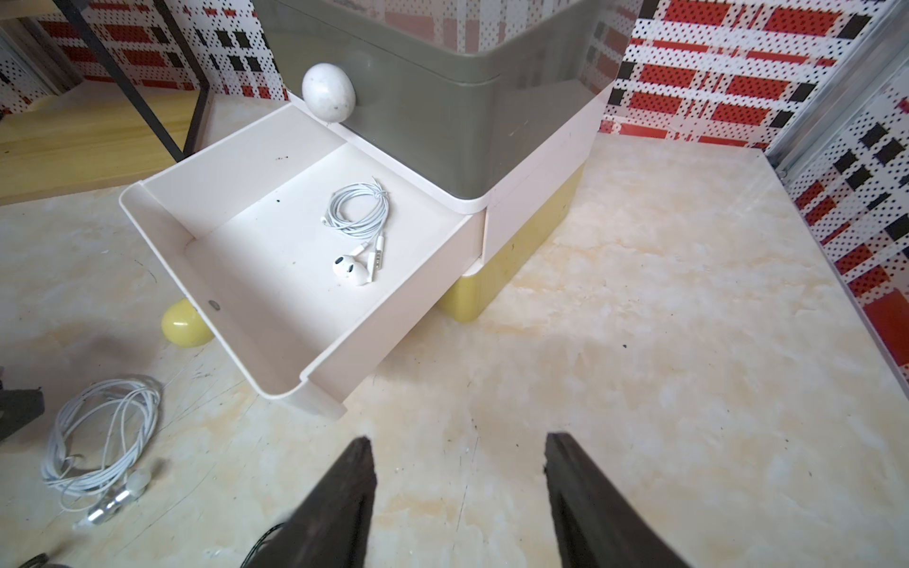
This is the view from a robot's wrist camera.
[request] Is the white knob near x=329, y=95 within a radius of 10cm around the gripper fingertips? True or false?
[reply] false
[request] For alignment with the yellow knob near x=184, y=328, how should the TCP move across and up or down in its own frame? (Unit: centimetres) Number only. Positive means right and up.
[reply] [-16.3, -2.1]
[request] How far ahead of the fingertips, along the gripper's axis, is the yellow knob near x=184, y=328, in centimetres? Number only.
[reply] 9.3
